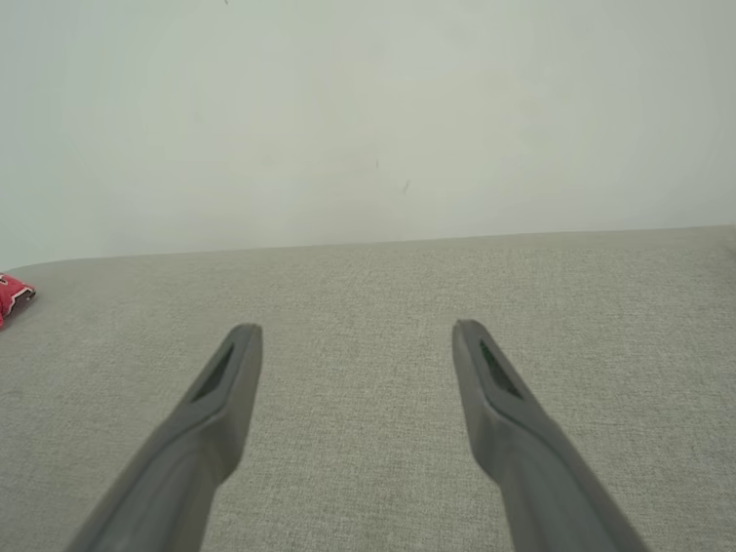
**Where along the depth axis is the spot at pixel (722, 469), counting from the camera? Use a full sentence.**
In this image, the depth of the spot at pixel (722, 469) is roughly 7.7 in.

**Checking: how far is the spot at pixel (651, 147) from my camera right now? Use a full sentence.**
From the lens, the spot at pixel (651, 147) is about 21.5 in away.

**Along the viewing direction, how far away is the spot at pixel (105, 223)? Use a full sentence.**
The range from the camera to the spot at pixel (105, 223) is 30.2 in.

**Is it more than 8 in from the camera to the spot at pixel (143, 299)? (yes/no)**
Yes

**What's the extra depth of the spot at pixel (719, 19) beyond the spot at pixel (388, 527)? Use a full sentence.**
The distance from the camera to the spot at pixel (719, 19) minus the distance to the spot at pixel (388, 527) comes out to 11.1 in.

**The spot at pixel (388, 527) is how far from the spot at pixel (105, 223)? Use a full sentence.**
The distance of the spot at pixel (105, 223) from the spot at pixel (388, 527) is about 29.1 in.

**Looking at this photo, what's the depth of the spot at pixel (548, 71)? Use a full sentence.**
The range from the camera to the spot at pixel (548, 71) is 21.1 in.

